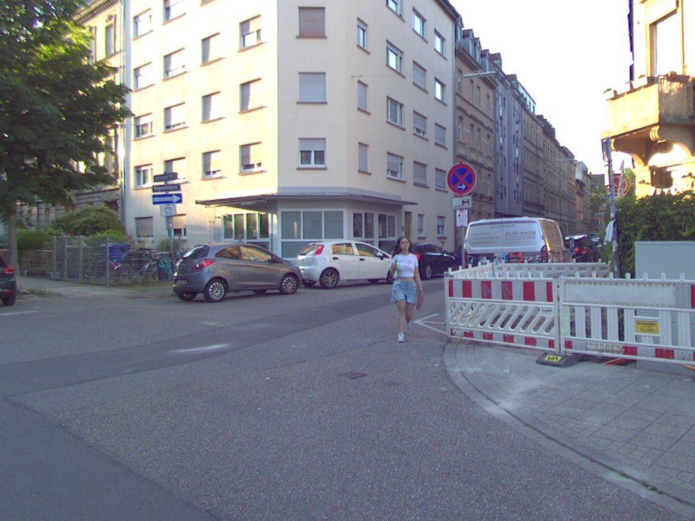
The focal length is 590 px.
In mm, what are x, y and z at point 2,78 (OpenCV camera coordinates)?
(-8442, -4415, 15564)

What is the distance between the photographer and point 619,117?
1457 centimetres

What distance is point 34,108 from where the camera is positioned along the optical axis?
1628 cm

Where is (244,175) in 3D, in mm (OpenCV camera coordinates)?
(-4571, -3741, 27460)

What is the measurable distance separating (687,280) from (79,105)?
18306 millimetres

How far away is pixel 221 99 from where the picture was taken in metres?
28.8

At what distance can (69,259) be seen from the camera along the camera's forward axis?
23994mm

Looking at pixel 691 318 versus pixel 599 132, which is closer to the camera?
pixel 691 318

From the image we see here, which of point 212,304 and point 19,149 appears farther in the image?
point 19,149

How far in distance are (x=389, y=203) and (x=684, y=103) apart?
51.3 ft

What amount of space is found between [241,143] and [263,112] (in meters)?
2.10

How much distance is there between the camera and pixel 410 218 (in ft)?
107

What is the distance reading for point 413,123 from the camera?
108ft

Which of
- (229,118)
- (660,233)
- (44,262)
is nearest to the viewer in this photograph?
(660,233)

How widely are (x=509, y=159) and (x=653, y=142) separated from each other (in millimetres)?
43024

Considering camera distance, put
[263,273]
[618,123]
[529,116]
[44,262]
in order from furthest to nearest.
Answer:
[529,116]
[44,262]
[263,273]
[618,123]

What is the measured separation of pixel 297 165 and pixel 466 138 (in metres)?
20.5

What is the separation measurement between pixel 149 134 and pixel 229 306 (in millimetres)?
23079

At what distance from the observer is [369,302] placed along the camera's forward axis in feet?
47.4

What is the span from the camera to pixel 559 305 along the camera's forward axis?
719 cm

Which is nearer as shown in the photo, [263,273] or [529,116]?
[263,273]

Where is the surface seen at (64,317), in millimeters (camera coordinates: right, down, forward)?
(-6103, 1178, 13919)

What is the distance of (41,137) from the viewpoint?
18.2 m
